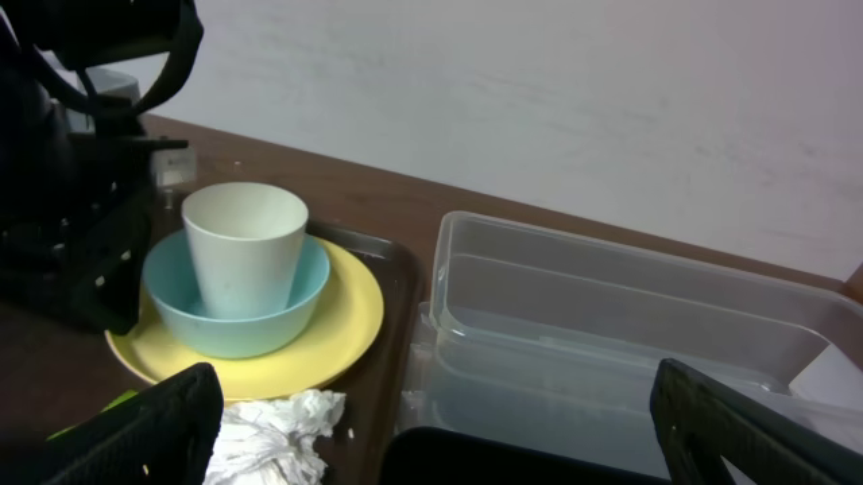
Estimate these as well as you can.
Q: Is the gripper's right side, from the camera's view, the side facing the cup?
A: no
B: yes
A: A
Q: From the camera's view, which side of the gripper, left or right, is opposite the side the cup is on?
A: right
B: left
A: A
